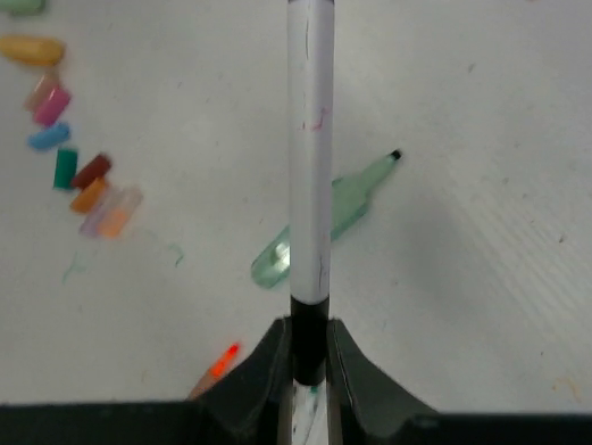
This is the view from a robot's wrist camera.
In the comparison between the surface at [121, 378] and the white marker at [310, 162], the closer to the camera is the white marker at [310, 162].
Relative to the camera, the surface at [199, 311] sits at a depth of 30.5 cm.
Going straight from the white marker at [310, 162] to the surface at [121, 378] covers 27.2 cm.
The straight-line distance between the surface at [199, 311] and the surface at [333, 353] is 21.8 cm.
